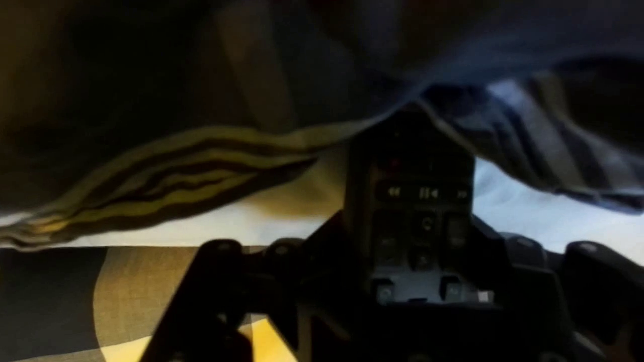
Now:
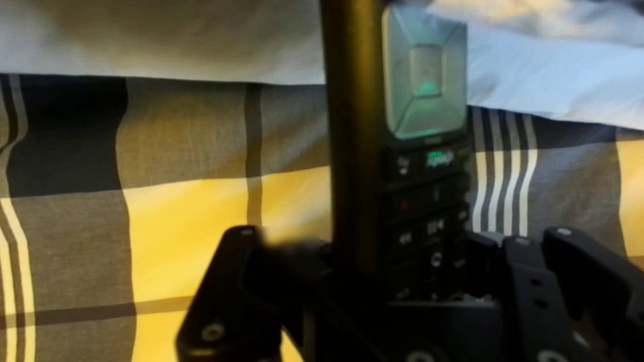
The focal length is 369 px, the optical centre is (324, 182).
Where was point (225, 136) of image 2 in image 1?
hidden
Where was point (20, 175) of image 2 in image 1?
out of view
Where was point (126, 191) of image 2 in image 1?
[104, 349]
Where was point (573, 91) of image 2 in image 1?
hidden
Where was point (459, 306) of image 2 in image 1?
on the gripper
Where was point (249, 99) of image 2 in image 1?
hidden
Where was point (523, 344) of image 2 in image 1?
on the gripper
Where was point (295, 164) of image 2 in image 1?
hidden
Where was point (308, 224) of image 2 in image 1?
out of view
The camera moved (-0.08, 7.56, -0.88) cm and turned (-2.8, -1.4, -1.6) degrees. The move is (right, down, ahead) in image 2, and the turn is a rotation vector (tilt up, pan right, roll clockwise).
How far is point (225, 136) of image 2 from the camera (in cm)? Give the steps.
Match in image 1: hidden, so can't triangulate
Estimated depth ~ 22.2 cm
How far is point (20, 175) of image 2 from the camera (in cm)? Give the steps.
Match in image 1: out of view, so can't triangulate
Estimated depth ~ 21.7 cm
